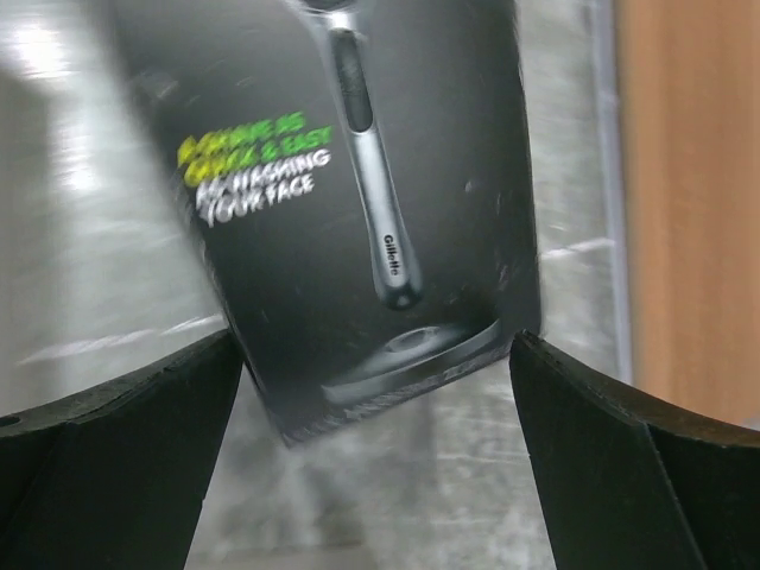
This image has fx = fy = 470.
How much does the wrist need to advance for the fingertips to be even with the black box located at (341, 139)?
2.4 cm.
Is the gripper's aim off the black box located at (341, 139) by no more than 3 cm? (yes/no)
No.
